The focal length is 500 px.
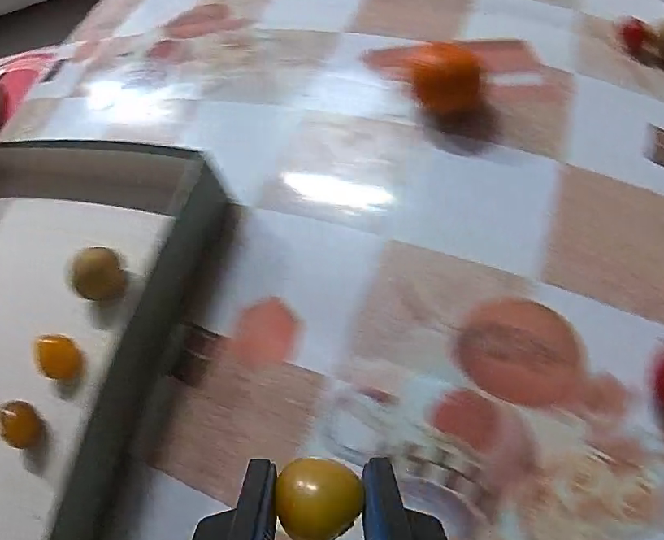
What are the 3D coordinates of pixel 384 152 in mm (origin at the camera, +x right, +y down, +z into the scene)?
(25, -56, 233)

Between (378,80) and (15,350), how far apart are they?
0.242m

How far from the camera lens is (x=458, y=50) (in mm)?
214

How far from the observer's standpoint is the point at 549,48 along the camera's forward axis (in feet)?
0.797

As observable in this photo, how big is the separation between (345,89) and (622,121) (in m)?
0.145

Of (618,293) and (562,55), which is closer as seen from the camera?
(618,293)

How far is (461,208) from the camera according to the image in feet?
0.696

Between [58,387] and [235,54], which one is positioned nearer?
[58,387]

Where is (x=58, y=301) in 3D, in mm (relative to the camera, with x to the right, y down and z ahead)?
(-144, 12, 236)

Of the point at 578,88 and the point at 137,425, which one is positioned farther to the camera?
the point at 578,88

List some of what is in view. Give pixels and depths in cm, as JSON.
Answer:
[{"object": "orange", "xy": [448, 76], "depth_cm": 21.1}, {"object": "yellow fruit", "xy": [315, 502], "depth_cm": 10.3}, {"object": "checked tablecloth", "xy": [613, 232], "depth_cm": 19.2}]

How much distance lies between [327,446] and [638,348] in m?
0.131

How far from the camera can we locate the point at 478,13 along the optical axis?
0.264m

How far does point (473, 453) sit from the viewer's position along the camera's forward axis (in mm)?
169

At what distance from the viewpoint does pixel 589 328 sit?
0.585 ft

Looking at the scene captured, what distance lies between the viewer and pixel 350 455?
179 mm

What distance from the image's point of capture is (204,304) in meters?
0.219

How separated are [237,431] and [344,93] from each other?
0.177m
